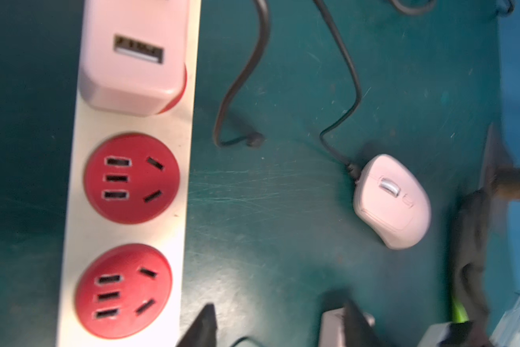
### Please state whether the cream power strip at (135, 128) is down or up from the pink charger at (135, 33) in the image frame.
down

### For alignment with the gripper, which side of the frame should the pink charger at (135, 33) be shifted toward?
right

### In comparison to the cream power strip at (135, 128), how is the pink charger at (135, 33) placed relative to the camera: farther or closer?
closer

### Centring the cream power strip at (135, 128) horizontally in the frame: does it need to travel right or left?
right

